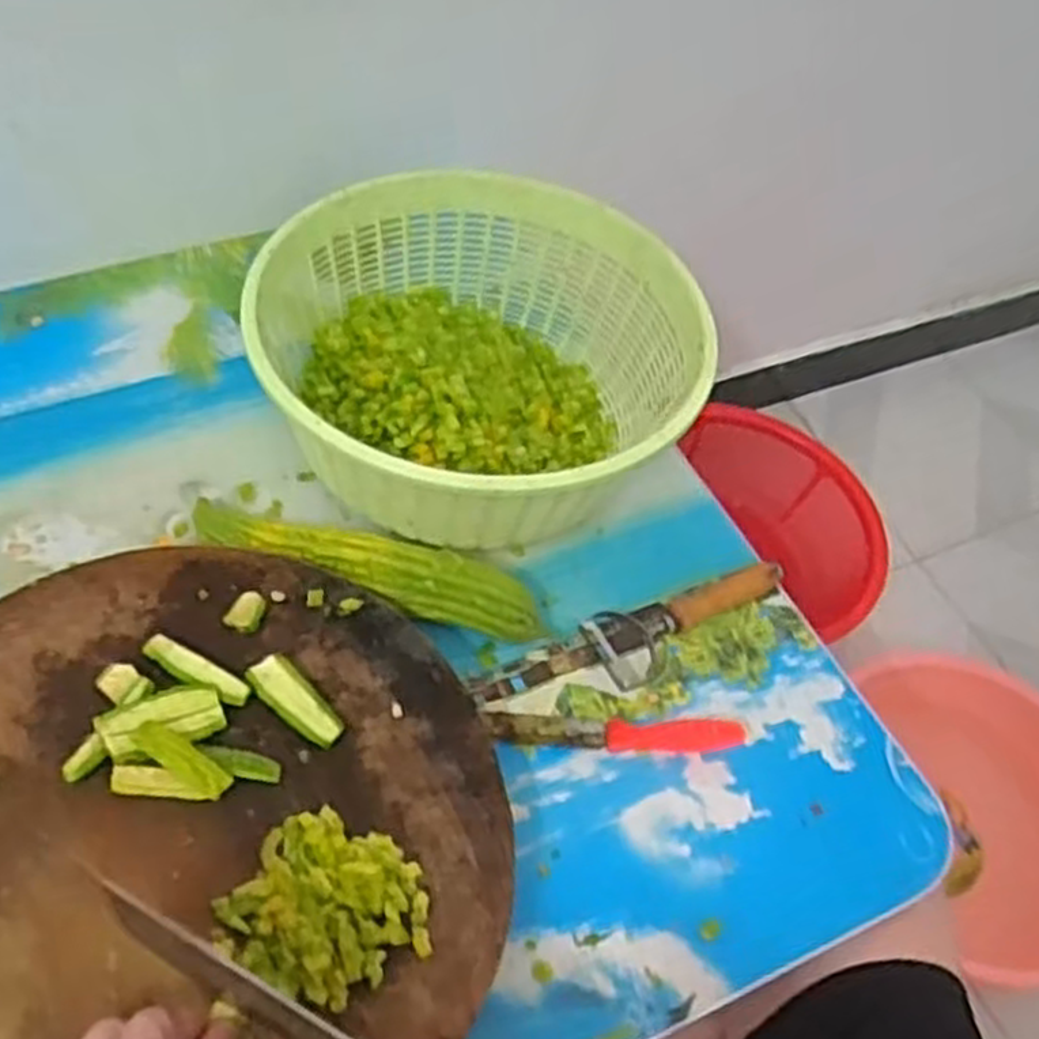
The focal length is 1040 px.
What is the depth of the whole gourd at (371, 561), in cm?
67.5
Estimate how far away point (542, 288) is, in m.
0.651
